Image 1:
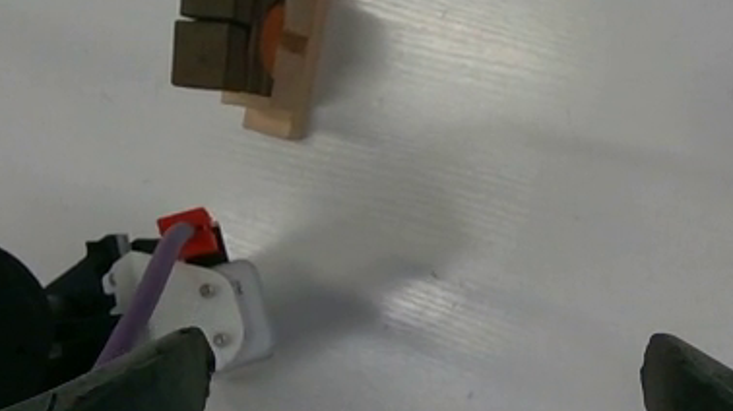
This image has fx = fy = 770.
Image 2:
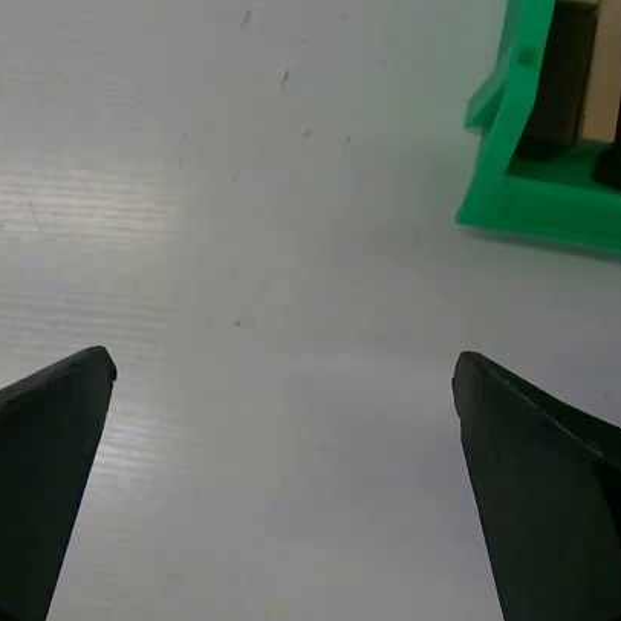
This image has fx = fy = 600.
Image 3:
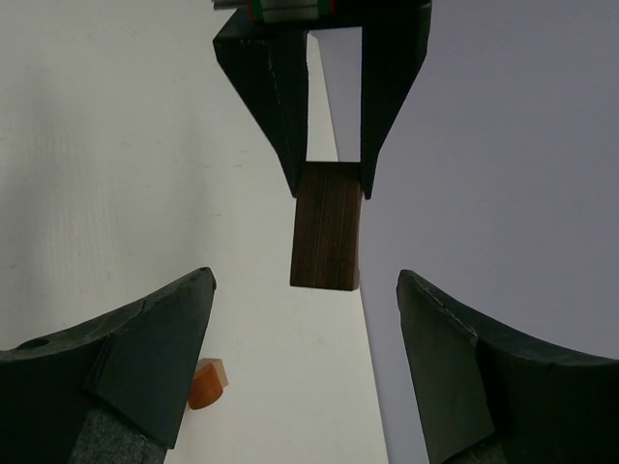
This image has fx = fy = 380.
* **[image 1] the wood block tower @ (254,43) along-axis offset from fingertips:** 22.0 cm
